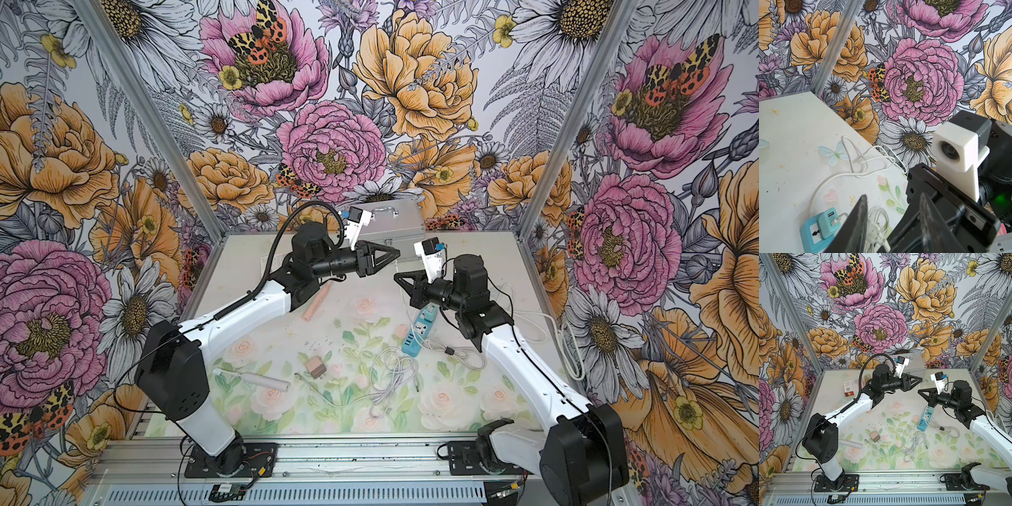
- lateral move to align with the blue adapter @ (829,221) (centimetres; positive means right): -13.6
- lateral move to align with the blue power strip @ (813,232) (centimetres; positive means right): -17.2
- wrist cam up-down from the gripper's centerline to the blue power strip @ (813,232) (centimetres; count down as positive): 24.2
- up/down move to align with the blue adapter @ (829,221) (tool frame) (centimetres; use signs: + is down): 21.3
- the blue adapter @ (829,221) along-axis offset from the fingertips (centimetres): 11.2
